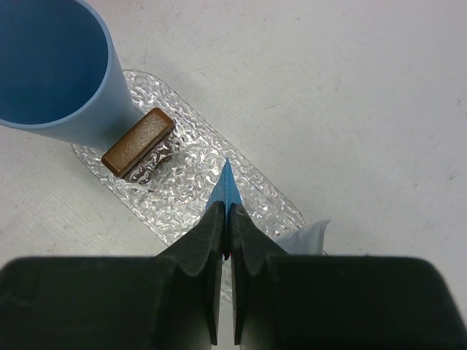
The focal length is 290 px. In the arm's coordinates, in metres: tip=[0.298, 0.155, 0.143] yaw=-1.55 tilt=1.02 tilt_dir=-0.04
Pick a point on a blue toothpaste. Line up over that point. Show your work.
Blue toothpaste: at (228, 186)
Where the gripper would land: (215, 213)
Offset right in the picture ≈ 0.000 m
Offset up in the picture ≈ 0.012 m
Picture right, in the arm's axes = (cos(yaw), sin(yaw)) = (cos(-1.55), sin(-1.55)) = (0.021, -1.000)
Picture up, in the arm's axes = (-sin(yaw), cos(yaw)) = (1.000, 0.021)
Move = offset right × picture right + offset up × picture up = 0.000 × (0.021, -1.000) + 0.012 × (1.000, 0.021) = (0.012, 0.000) m
New position = tip + move = (0.298, 0.155) + (0.012, 0.000) = (0.310, 0.155) m
Distance to move = √(0.012² + 0.000²) = 0.012 m
Lined up to begin with (within 0.02 m)? 0.012 < 0.02, so yes
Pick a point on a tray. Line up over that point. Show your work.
Tray: at (183, 189)
Where the gripper would land: (215, 213)
Offset right in the picture ≈ -0.033 m
Offset up in the picture ≈ 0.023 m
Picture right, in the arm's axes = (cos(yaw), sin(yaw)) = (cos(-1.55), sin(-1.55)) = (0.021, -1.000)
Picture up, in the arm's axes = (-sin(yaw), cos(yaw)) = (1.000, 0.021)
Move = offset right × picture right + offset up × picture up = -0.033 × (0.021, -1.000) + 0.023 × (1.000, 0.021) = (0.022, 0.033) m
New position = tip + move = (0.298, 0.155) + (0.022, 0.033) = (0.320, 0.188) m
Distance to move = √(0.022² + 0.033²) = 0.040 m
Lined up to begin with (within 0.02 m)? 0.040 ≥ 0.02, so no
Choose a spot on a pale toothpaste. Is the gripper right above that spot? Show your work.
Pale toothpaste: at (306, 236)
Where the gripper would land: (215, 213)
Offset right in the picture ≈ 0.039 m
Offset up in the picture ≈ -0.013 m
Picture right, in the arm's axes = (cos(yaw), sin(yaw)) = (cos(-1.55), sin(-1.55)) = (0.021, -1.000)
Picture up, in the arm's axes = (-sin(yaw), cos(yaw)) = (1.000, 0.021)
Move = offset right × picture right + offset up × picture up = 0.039 × (0.021, -1.000) + (-0.013) × (1.000, 0.021) = (-0.012, -0.039) m
New position = tip + move = (0.298, 0.155) + (-0.012, -0.039) = (0.286, 0.116) m
Distance to move = √((-0.012)² + (-0.039)²) = 0.041 m
Lined up (within 0.02 m)? 0.041 ≥ 0.02, so no
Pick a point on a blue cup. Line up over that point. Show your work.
Blue cup: at (51, 65)
Where the gripper would land: (215, 213)
Offset right in the picture ≈ -0.132 m
Offset up in the picture ≈ 0.113 m
Picture right, in the arm's axes = (cos(yaw), sin(yaw)) = (cos(-1.55), sin(-1.55)) = (0.021, -1.000)
Picture up, in the arm's axes = (-sin(yaw), cos(yaw)) = (1.000, 0.021)
Move = offset right × picture right + offset up × picture up = -0.132 × (0.021, -1.000) + 0.113 × (1.000, 0.021) = (0.110, 0.134) m
New position = tip + move = (0.298, 0.155) + (0.110, 0.134) = (0.408, 0.289) m
Distance to move = √(0.110² + 0.134²) = 0.173 m
Lined up to begin with (within 0.02 m)? 0.173 ≥ 0.02, so no
